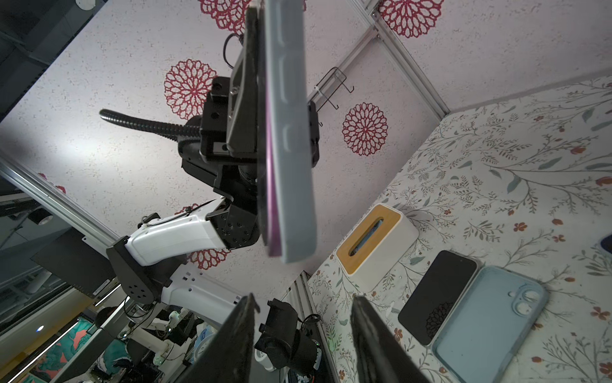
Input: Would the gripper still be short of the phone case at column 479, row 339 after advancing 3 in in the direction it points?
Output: Yes.
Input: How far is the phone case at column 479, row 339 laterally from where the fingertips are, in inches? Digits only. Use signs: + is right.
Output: +9.0
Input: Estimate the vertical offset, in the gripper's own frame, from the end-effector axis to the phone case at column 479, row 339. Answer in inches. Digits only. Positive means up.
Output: -8.0
